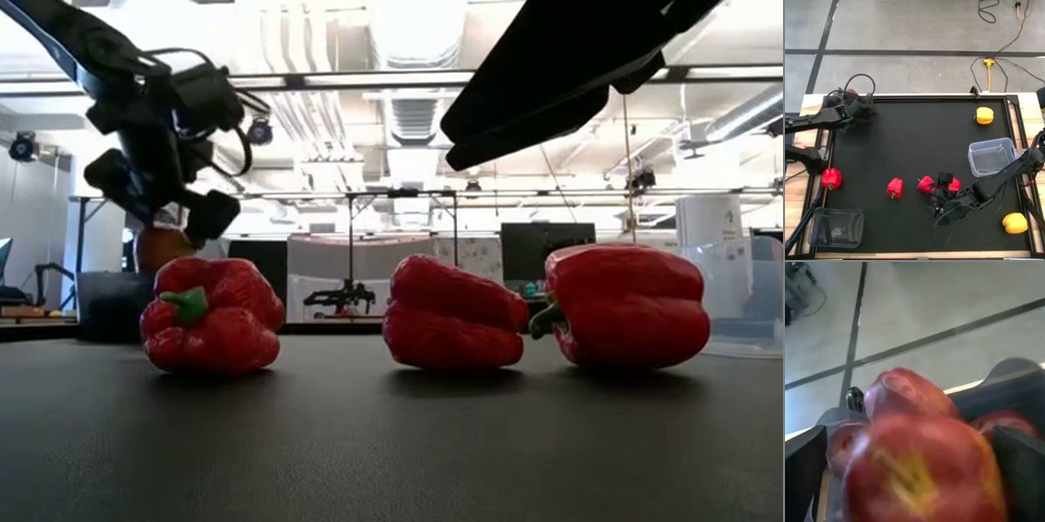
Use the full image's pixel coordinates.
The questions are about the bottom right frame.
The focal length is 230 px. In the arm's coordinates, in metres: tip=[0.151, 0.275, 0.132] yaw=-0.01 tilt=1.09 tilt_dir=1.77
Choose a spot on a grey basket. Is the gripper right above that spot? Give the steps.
Grey basket: pixel (1025, 380)
Going straight down, the gripper lands at: (911, 435)
Gap right in the picture: about 0.073 m
Gap up in the picture: about 0.066 m
Picture right, in the arm's axes = (cos(yaw), sin(yaw)) = (cos(-0.01), sin(-0.01)) = (1.000, -0.010)
Picture up, in the arm's axes = (-sin(yaw), cos(yaw)) = (0.010, 1.000)
Move = gap right * picture right + gap up * picture up = 0.073 * (1.000, -0.010) + 0.066 * (0.010, 1.000) = (0.074, 0.065) m
Target = tip + move = (0.151, 0.275) + (0.074, 0.065) = (0.225, 0.340) m
Length of the move = sqrt(0.074^2 + 0.065^2) = 0.098 m
Lined up (within 0.02 m)? 0.098 >= 0.02, so no
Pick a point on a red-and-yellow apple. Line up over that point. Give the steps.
Red-and-yellow apple: pixel (917, 468)
Going straight down, the gripper lands at: (911, 435)
Gap right in the picture: about 0.007 m
Gap up in the picture: about -0.026 m
Picture right, in the arm's axes = (cos(yaw), sin(yaw)) = (cos(-0.01), sin(-0.01)) = (1.000, -0.010)
Picture up, in the arm's axes = (-sin(yaw), cos(yaw)) = (0.010, 1.000)
Move = gap right * picture right + gap up * picture up = 0.007 * (1.000, -0.010) + (-0.026) * (0.010, 1.000) = (0.007, -0.026) m
Target = tip + move = (0.151, 0.275) + (0.007, -0.026) = (0.158, 0.249) m
Length of the move = sqrt(0.007^2 + (-0.026)^2) = 0.027 m
Already lined up (within 0.02 m)? 0.027 >= 0.02, so no
